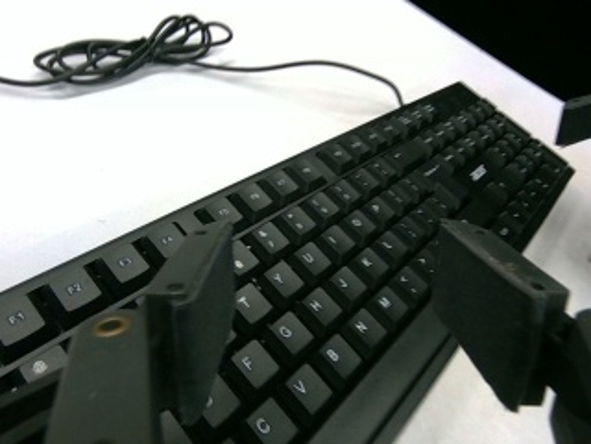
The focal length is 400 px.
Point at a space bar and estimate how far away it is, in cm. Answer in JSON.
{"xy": [388, 383], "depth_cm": 15.9}
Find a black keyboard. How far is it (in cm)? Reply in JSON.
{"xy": [342, 345], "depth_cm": 16.0}
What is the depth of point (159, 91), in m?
0.257
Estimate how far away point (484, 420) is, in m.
0.181
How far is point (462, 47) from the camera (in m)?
0.483
